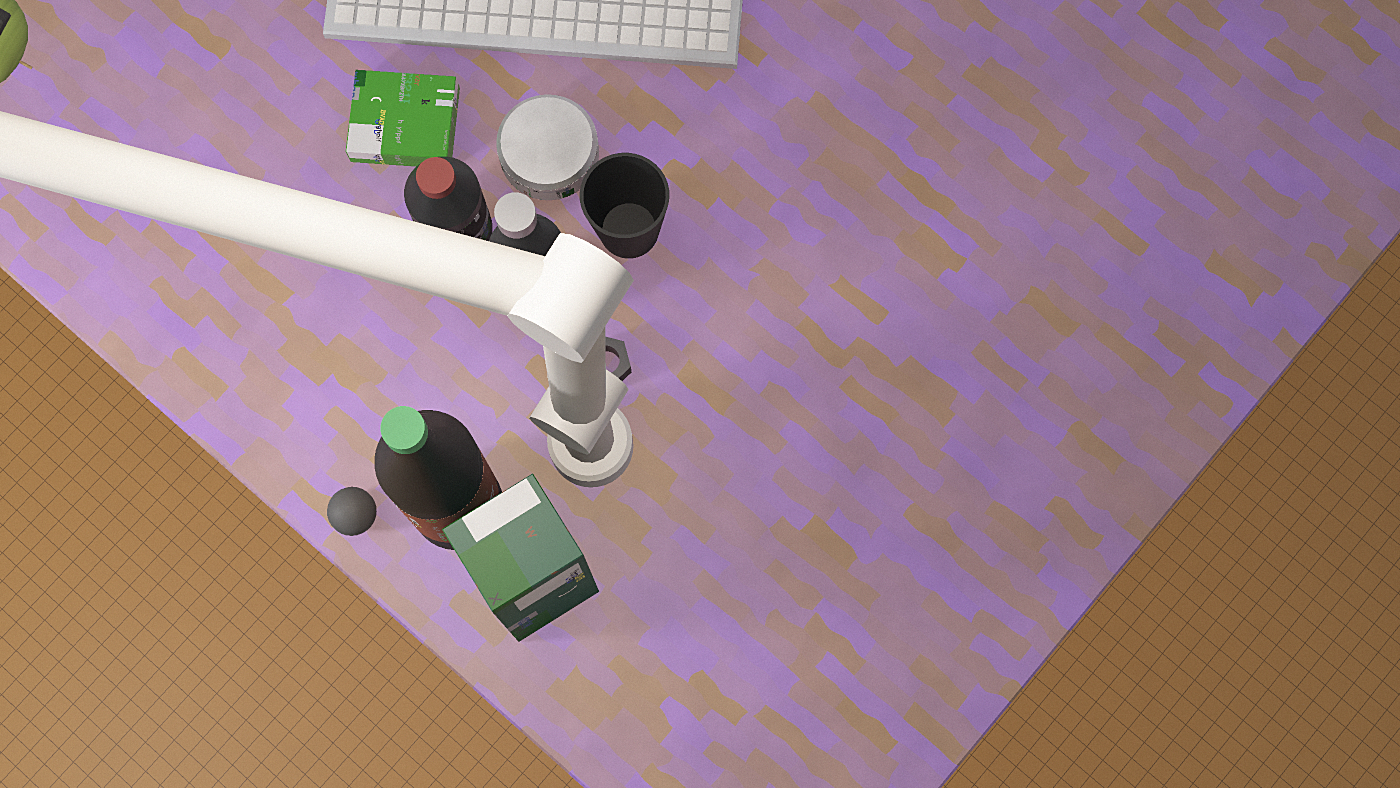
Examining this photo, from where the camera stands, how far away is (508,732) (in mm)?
2271

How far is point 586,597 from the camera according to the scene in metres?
1.641

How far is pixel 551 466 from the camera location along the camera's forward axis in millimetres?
1678

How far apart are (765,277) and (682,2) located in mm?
252

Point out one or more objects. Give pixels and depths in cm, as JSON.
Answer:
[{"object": "box", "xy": [401, 117], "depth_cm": 171.8}, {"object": "bottle", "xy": [448, 197], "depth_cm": 160.6}]

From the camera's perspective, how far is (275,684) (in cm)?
228.4

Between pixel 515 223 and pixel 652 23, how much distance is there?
34.1cm

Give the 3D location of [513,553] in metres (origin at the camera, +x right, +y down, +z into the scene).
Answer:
(-0.134, 0.114, 1.457)

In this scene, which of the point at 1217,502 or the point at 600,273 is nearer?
the point at 600,273

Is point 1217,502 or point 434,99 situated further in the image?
point 1217,502

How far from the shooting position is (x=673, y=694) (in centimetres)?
163.5

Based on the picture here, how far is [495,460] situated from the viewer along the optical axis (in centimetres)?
167.9

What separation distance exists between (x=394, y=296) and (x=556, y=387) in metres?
0.369

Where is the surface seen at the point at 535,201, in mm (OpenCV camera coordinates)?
(-140, -164, 1730)

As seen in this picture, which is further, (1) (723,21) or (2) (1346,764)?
(2) (1346,764)

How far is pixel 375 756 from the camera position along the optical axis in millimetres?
2266

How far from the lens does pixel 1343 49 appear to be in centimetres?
175.5

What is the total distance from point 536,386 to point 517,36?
12.07 inches
